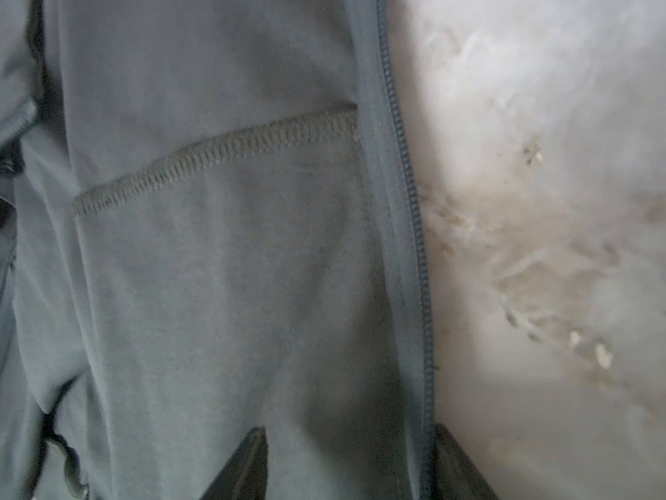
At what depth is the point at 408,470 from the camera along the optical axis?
9.6 centimetres

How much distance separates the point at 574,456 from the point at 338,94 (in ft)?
0.352

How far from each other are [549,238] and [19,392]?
1.411 ft

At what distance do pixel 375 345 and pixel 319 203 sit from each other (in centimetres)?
4.4

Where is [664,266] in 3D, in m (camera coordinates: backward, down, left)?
(-0.064, 0.003, -0.068)

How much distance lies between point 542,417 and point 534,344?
0.017 m

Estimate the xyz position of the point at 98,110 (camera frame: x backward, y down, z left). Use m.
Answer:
(-0.120, -0.045, 0.082)

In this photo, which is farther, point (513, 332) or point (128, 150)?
point (128, 150)

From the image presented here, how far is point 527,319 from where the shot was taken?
0.079 metres

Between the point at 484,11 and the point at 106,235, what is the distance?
136 millimetres

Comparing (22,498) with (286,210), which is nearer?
(286,210)

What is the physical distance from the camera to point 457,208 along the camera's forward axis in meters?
0.089

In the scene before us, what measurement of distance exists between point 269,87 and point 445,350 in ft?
0.293

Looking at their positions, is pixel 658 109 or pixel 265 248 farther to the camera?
pixel 265 248

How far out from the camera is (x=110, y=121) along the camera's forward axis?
11.9cm

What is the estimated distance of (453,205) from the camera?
0.295 feet

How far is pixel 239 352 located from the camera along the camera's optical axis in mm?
108

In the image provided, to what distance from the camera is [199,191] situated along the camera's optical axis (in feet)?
0.353

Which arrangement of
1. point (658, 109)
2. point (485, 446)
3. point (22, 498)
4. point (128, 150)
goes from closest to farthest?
point (658, 109), point (485, 446), point (128, 150), point (22, 498)

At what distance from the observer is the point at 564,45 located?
7.4 cm

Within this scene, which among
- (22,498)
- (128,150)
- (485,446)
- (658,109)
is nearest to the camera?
(658,109)

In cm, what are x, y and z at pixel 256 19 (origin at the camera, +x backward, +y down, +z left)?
(-10.2, -6.5, 2.3)

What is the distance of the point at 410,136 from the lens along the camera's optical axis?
95 mm
